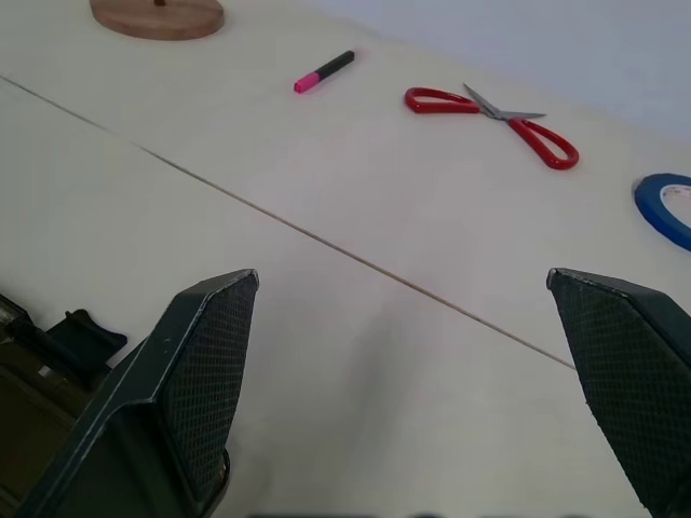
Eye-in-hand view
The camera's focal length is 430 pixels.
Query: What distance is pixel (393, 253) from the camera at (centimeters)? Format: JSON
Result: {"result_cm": 27.9}
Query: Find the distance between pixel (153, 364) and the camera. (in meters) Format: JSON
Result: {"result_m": 0.060}
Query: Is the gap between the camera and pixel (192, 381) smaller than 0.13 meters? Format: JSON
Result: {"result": true}
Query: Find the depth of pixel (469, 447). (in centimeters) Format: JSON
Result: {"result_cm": 18.9}
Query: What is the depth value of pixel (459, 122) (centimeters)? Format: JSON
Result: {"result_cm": 42.9}
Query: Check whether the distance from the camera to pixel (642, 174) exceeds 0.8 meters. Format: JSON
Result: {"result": false}
